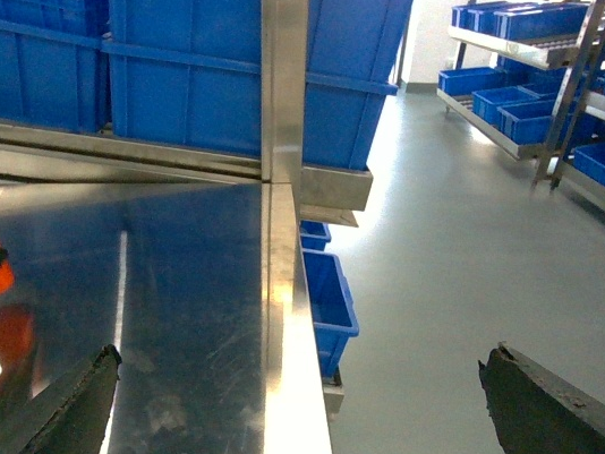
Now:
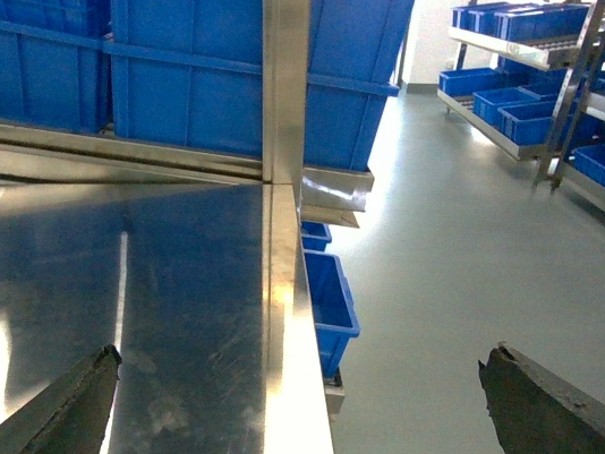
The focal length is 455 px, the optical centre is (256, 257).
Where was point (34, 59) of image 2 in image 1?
[33, 58]
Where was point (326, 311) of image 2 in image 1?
[325, 311]
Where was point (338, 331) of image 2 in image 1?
[337, 330]
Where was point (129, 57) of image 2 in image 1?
[128, 56]
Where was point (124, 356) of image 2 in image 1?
[123, 355]
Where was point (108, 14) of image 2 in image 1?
[106, 13]
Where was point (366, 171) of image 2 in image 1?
[365, 170]
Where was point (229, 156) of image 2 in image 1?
[228, 156]
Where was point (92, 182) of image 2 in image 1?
[90, 182]
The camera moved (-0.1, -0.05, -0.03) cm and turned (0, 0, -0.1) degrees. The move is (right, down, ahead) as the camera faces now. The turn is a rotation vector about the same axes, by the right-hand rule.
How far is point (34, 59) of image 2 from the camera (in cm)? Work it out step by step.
Same point in image 1: (33, 58)
Lens distortion: small
With the camera's turn undone = (33, 58) rotated by (0, 0, 0.1) degrees = (33, 58)
Disparity in x = 33 - 34 = -1 px, too small to triangulate
Estimated depth ~ 76.9 cm
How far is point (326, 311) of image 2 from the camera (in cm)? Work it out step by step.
Same point in image 1: (325, 311)
Lens distortion: small
With the camera's turn undone = (325, 311) rotated by (0, 0, 0.1) degrees = (325, 311)
Disparity in x = 325 - 326 = -1 px, too small to triangulate
Estimated depth ~ 126.8 cm
